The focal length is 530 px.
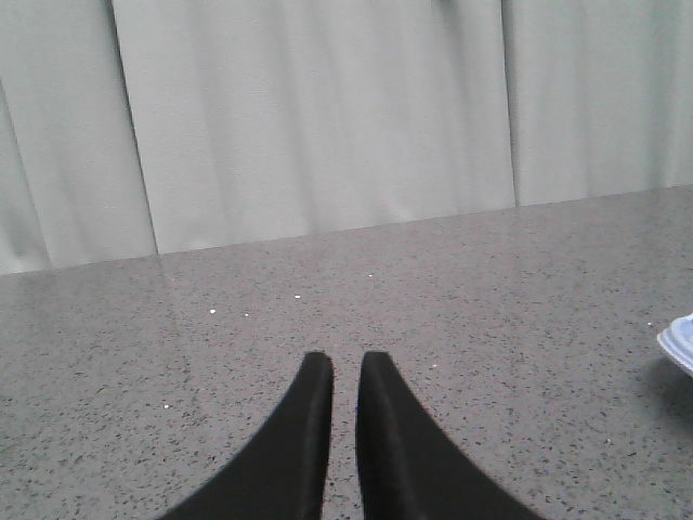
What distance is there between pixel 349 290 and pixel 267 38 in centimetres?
30.3

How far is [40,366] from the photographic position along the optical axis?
1.285ft

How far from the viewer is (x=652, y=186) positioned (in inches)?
26.81

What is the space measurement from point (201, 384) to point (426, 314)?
0.547ft

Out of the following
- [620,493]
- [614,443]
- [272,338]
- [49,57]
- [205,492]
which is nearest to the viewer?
[205,492]

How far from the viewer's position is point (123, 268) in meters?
0.60

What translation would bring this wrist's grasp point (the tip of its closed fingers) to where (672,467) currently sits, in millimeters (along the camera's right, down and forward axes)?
(141, 66, 116)

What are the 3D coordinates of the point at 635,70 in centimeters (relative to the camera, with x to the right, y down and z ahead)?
(34.4, -20.0, 64.5)

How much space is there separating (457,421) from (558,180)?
464 mm

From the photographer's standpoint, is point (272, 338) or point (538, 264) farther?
point (538, 264)

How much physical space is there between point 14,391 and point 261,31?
414 mm

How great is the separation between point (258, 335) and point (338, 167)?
0.968 feet

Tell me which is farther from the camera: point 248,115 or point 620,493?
point 248,115

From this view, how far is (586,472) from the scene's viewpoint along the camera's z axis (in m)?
0.24

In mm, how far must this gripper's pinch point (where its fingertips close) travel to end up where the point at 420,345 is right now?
251

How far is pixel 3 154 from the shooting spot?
0.58m

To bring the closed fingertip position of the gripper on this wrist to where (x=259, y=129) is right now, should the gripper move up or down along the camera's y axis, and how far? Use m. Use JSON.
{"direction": "up", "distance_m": 0.156}

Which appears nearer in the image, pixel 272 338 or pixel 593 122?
pixel 272 338

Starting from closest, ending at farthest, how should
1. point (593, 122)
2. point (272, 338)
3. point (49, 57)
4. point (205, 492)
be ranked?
point (205, 492) < point (272, 338) < point (49, 57) < point (593, 122)

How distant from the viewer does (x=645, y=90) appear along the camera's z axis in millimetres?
653

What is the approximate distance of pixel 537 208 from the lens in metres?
0.64

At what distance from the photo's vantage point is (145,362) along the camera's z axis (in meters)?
0.38

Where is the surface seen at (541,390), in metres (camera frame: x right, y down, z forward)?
(0.107, 0.084, 0.296)

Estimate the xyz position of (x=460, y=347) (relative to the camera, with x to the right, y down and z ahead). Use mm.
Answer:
(74, 71, 350)

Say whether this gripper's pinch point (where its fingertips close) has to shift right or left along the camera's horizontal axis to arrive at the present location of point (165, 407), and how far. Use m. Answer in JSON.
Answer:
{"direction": "left", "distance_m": 0.109}

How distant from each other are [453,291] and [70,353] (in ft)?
0.98

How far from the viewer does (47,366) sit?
0.39m
